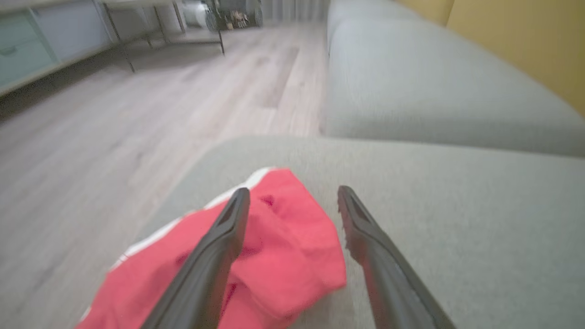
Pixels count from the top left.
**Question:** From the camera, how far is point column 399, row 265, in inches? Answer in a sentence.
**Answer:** The distance between the camera and point column 399, row 265 comes out to 2.5 inches.

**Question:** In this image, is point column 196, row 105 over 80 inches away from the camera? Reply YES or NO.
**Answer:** NO.

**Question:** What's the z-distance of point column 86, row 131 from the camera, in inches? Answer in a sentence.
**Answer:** The z-distance from the camera to point column 86, row 131 is 42.3 inches.

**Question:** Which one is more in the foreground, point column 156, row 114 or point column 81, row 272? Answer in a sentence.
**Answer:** Looking at point column 156, row 114 and point column 81, row 272, the camera sits closer to point column 81, row 272.

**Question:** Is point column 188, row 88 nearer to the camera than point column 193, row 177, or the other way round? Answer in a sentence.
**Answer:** Of point column 193, row 177 and point column 188, row 88, the camera is closer to point column 193, row 177.

